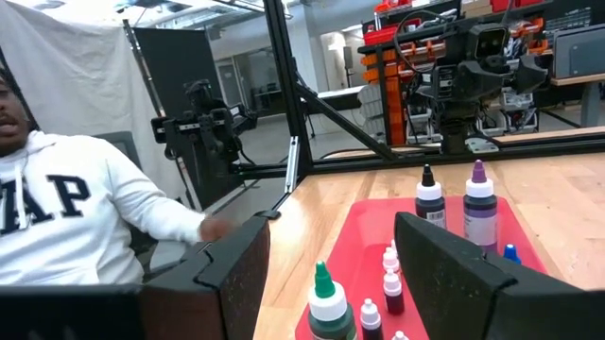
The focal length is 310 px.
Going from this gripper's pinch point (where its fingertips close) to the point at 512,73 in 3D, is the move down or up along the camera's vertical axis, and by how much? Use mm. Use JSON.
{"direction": "up", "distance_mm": 177}

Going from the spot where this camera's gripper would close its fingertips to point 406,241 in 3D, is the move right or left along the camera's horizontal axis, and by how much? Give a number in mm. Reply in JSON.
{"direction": "right", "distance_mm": 21}

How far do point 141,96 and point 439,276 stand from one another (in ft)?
6.186

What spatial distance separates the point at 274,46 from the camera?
659mm

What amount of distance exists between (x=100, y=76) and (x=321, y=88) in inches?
102.61

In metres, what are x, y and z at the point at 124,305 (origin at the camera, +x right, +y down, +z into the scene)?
(-0.020, 0.015, 0.034)

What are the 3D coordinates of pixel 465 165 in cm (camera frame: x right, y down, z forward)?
(34.3, -1.2, 64.6)

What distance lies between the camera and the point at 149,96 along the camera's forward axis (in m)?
1.702

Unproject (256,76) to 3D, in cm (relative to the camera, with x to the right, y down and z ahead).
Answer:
(-59.1, -118.6, 380.0)

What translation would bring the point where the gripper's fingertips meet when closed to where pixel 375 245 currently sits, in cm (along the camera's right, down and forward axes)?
(9.3, 8.8, 33.1)

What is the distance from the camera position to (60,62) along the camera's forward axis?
131.8 cm

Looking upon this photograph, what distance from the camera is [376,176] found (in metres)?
0.683

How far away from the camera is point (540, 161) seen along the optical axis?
1.994 feet

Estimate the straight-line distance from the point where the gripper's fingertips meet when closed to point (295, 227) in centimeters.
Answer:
43.9

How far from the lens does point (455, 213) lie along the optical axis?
39.4 cm

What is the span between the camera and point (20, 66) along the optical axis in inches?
46.77

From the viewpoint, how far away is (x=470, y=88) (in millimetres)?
487

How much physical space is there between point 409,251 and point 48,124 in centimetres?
161.8

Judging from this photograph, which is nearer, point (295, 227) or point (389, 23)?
point (295, 227)

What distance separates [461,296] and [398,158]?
2.109 feet

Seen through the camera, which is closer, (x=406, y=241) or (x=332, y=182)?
(x=406, y=241)

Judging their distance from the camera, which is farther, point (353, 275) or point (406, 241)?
point (353, 275)

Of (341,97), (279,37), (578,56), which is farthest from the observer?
(341,97)

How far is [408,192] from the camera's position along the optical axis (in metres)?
0.576

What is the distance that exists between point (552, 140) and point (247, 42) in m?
3.616

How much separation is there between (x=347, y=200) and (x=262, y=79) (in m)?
3.482

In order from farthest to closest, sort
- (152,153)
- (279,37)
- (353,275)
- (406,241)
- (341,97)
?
(341,97), (152,153), (279,37), (353,275), (406,241)
